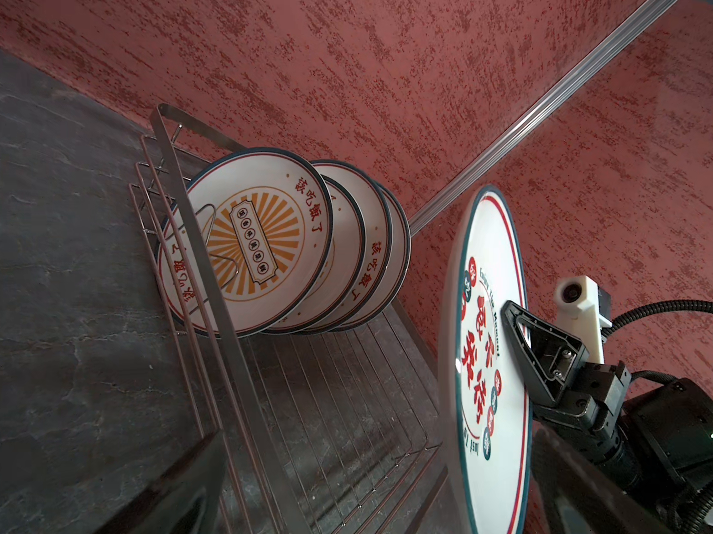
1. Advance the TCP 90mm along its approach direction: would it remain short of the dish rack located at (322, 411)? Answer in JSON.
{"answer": true}
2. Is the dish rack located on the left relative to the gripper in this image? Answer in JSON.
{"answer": true}
